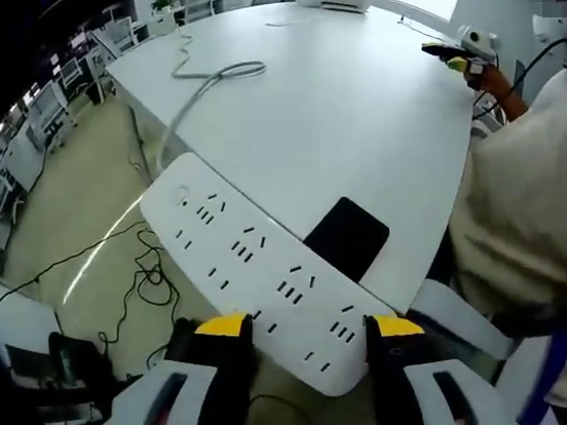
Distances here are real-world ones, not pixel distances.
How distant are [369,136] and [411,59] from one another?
0.422 m

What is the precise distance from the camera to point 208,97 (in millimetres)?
256

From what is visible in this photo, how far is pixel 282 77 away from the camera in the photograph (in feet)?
0.905

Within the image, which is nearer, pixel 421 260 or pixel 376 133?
pixel 421 260

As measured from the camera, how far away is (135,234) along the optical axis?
98.3 centimetres

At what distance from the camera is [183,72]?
1.026ft

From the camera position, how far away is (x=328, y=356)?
0.110 m

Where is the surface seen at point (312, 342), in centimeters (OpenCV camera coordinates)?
(1.6, 8.0, 11.5)

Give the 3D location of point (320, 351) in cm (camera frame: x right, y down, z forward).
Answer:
(2.1, 8.6, 11.2)

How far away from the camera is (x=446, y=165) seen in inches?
7.73

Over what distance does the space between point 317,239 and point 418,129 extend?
0.205m

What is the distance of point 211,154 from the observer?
7.94 inches

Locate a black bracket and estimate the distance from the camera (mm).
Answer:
[347, 239], 157 mm

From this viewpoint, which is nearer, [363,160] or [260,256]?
[260,256]

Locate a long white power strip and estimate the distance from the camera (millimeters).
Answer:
[250, 258], 140 millimeters

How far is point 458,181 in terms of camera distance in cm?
18.6

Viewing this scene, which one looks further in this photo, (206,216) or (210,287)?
(206,216)

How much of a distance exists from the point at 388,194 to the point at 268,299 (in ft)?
0.443

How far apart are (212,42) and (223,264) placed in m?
0.561

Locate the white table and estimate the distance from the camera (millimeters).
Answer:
(352, 124), 221 millimeters
